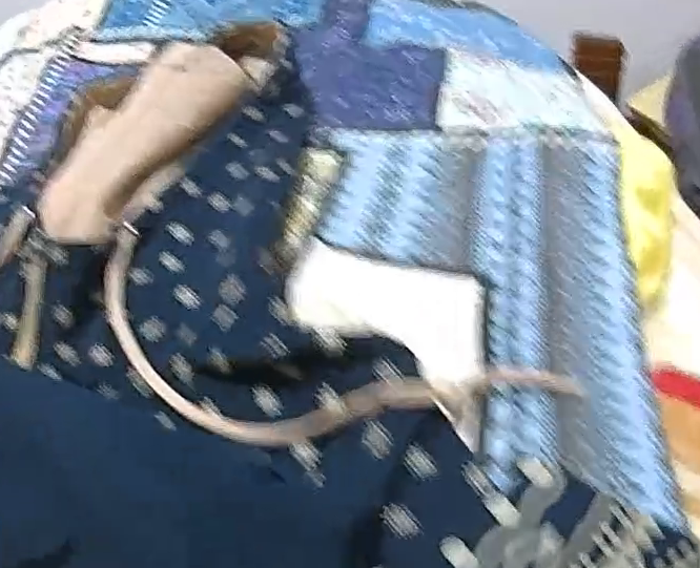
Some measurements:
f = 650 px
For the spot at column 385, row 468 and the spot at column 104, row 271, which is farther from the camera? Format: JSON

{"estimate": "spot at column 104, row 271"}

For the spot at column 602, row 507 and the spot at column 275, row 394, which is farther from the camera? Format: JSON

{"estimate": "spot at column 275, row 394"}

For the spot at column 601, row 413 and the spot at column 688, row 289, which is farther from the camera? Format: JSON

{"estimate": "spot at column 688, row 289"}

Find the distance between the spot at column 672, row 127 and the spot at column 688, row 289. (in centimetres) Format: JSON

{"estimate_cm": 106.3}

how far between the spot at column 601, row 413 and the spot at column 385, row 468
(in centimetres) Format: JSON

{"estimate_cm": 10.1}

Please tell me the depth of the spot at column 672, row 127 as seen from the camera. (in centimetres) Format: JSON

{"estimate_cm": 128.5}

